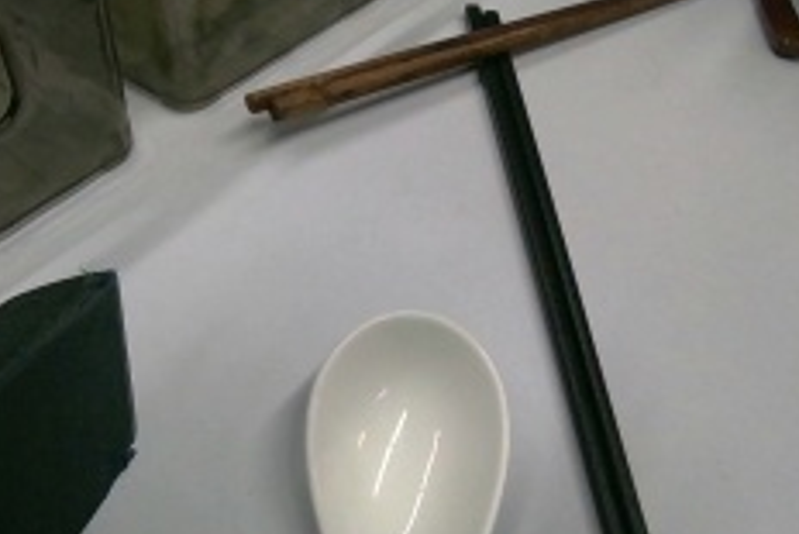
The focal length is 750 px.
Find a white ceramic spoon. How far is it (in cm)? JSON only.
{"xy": [408, 408], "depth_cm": 16.0}
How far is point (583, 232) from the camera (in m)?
0.225
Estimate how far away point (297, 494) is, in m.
0.160
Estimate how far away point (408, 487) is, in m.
0.150
